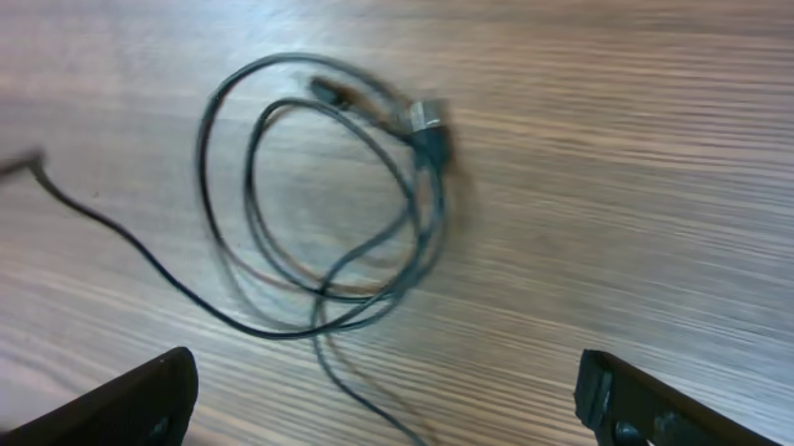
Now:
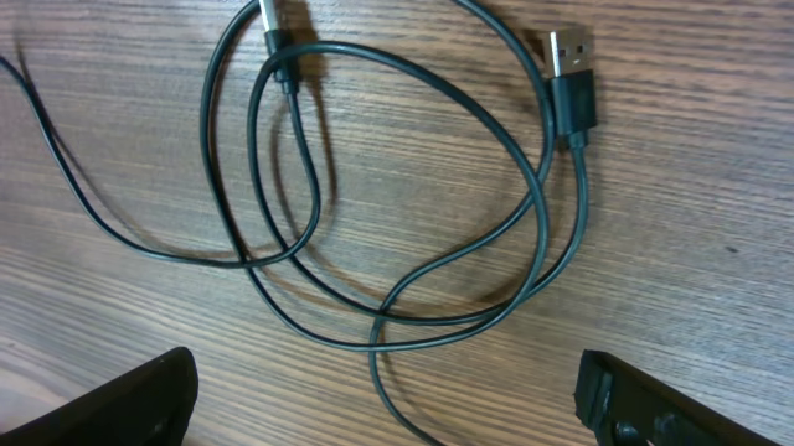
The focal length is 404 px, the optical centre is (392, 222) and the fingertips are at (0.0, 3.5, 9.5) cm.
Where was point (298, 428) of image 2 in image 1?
[261, 400]
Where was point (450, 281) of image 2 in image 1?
[366, 267]
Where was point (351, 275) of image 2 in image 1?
[298, 265]
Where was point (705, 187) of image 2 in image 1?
[517, 195]
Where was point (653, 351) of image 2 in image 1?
[507, 316]
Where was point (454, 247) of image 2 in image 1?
[365, 241]
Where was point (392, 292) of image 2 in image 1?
[326, 277]
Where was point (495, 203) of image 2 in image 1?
[389, 209]
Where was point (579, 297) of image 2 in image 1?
[453, 276]
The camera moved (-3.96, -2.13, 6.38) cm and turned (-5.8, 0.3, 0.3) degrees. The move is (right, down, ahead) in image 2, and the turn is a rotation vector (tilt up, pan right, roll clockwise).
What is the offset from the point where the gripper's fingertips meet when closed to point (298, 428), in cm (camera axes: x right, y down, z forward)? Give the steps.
Match in image 1: (261, 400)
Lens distortion: small
Without the rotation = (261, 400) rotated by (5.8, -0.3, -0.3) degrees = (264, 354)
Shift in y = 354 - 428 = -74 px
Pixels from centre = 354 - 222 = 132 px
Depth = (focal length · move down - pixels from centre · move ahead) / shift = (404 · (-2.13) - 132 · 6.38) / (-74) = (-860.52 - 842.16) / (-74) = -1702.68 / (-74) = 23.0 cm
Right of the camera ≈ -5.4 cm
Down from the camera ≈ 11.9 cm
Offset = (right, down, depth) - fingertips = (-5.4, 11.9, 23.0) - (0.0, 3.5, 9.5) = (-5.4, 8.4, 13.5) cm
Would the fingertips close on that exact spot? no
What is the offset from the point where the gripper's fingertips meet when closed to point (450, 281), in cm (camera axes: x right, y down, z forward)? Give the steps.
Match in image 1: (366, 267)
Lens distortion: small
Without the rotation = (366, 267) rotated by (5.8, -0.3, -0.3) degrees = (364, 226)
Shift in x = 364 - 450 = -86 px
Pixels from centre = 364 - 392 = -28 px
Depth = (focal length · move right - pixels from centre · move ahead) / shift = (404 · (-3.96) - (-28) · 6.38) / (-86) = (-1599.84 - (-178.64)) / (-86) = -1421.2 / (-86) = 16.5 cm
Right of the camera = (x - centre x) · depth / focal length = (450 - 392) · 16.5 / 404 = 2.4 cm
Down from the camera = (y - centre y) · depth / focal length = (281 - 222) · 16.5 / 404 = 2.4 cm
Offset = (right, down, depth) - fingertips = (2.4, 2.4, 16.5) - (0.0, 3.5, 9.5) = (2.4, -1.1, 7.0) cm
Would the fingertips close on that exact spot? no
